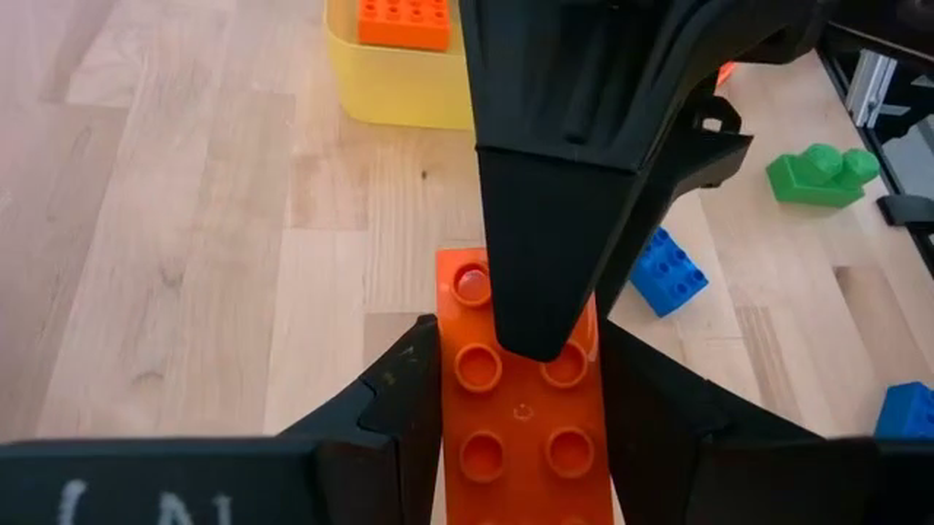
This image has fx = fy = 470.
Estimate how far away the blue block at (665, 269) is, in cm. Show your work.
Real span ≈ 3.5 cm
Edges: (640, 292), (684, 254)
Span in pixels = √((684 - 640)² + (292 - 254)²) = 58 px
Depth = focal length × real span / span in pixels = 470 × 3.5 / 58 = 28.4 cm
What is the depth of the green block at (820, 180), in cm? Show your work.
Real span ≈ 4.4 cm
Edges: (818, 204), (825, 144)
Span in pixels = √((825 - 818)² + (204 - 144)²) = 60 px
Depth = focal length × real span / span in pixels = 470 × 4.4 / 60 = 34.5 cm
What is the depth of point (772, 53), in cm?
13.1
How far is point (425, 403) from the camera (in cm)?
7.4
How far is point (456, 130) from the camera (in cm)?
31.8
